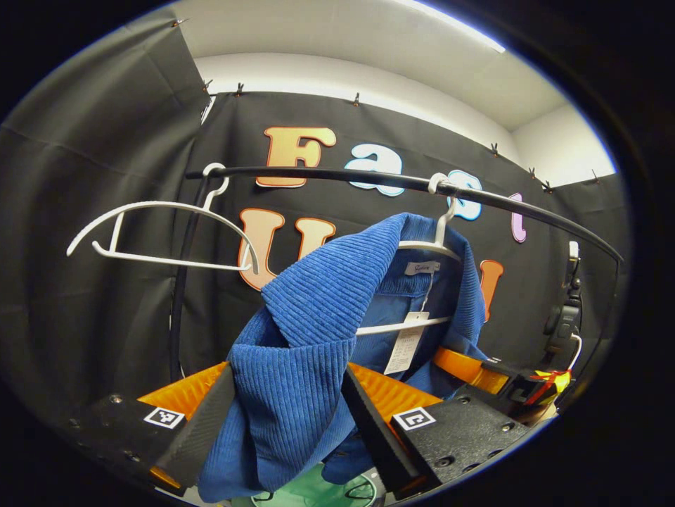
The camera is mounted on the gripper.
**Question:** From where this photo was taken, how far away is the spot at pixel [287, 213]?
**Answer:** I'd say 71.7 centimeters.

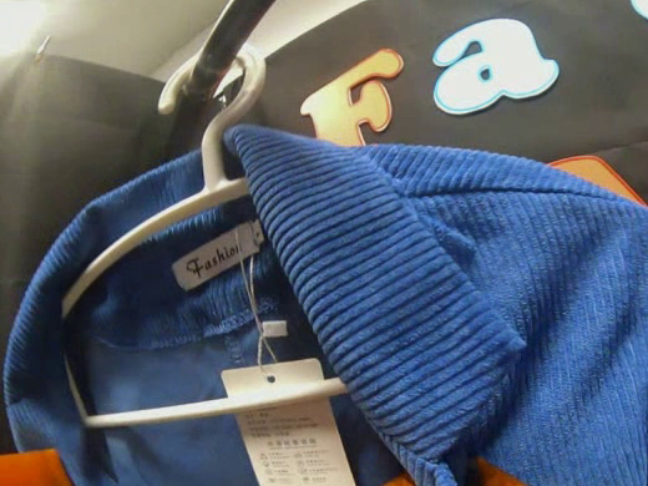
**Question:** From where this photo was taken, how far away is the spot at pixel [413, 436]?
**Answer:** I'd say 10.9 centimeters.

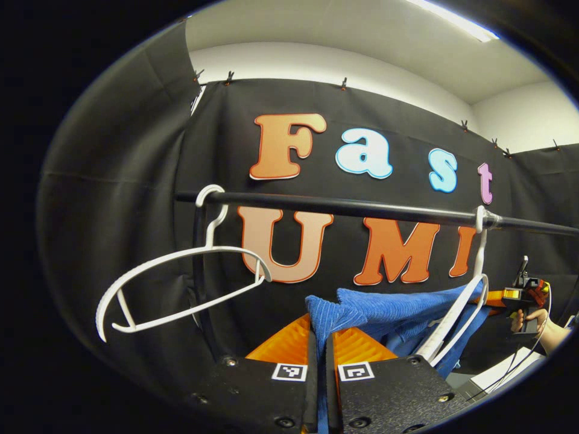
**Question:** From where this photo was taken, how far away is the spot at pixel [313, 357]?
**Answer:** I'd say 7.3 centimeters.

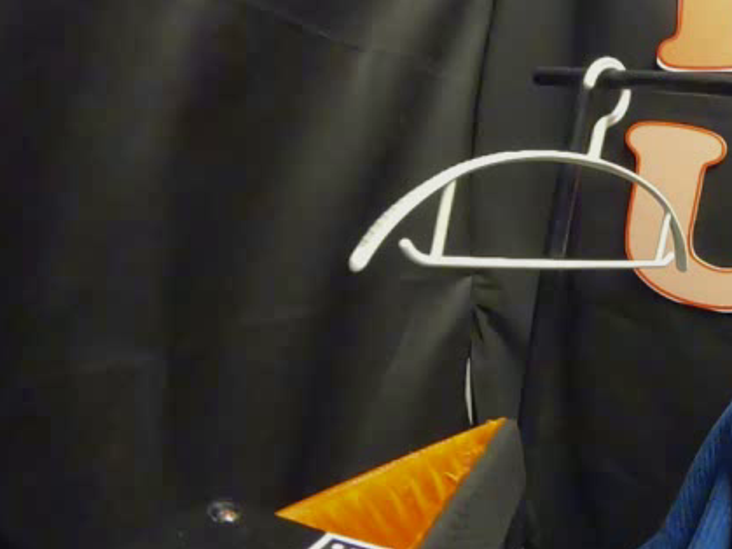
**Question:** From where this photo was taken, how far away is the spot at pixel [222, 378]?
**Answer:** I'd say 61.4 centimeters.

